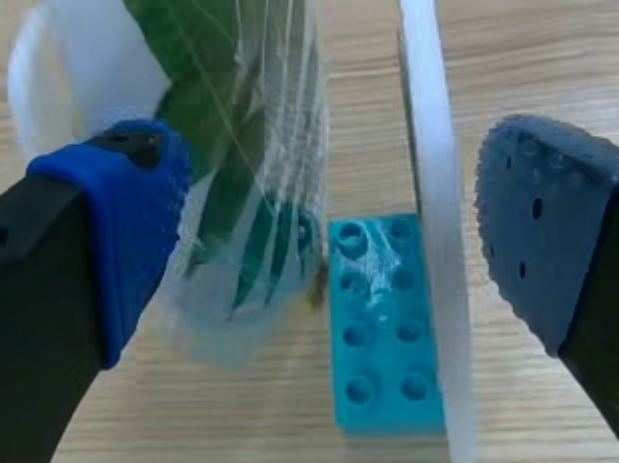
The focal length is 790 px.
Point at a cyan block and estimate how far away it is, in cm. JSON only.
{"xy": [381, 329], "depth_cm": 22.7}
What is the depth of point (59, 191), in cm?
10.8
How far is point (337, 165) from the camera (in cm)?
28.6
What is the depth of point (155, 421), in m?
0.252
